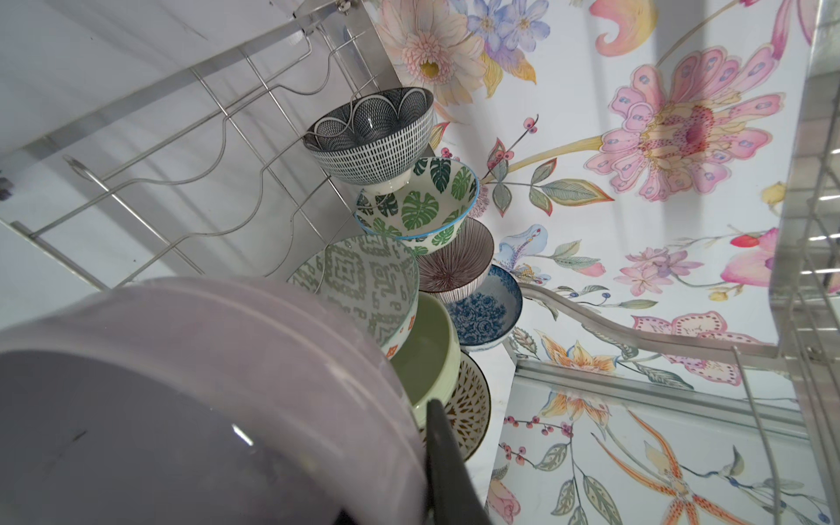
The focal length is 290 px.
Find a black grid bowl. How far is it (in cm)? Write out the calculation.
Position in the image: (365, 150)
Endpoints: (316, 161), (434, 117)
Apparent span = sqrt((434 - 316)**2 + (161 - 117)**2) = 126 px
Real span ~ 9.6 cm
Depth = focal length * real span / apparent span = 290 * 9.6 / 126 = 22.1 cm
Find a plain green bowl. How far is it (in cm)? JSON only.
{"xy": [427, 359], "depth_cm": 22.5}
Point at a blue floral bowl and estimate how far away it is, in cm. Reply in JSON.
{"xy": [485, 316], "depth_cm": 38.9}
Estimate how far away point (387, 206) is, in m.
0.328
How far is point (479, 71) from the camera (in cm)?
33.7
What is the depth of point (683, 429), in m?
0.518
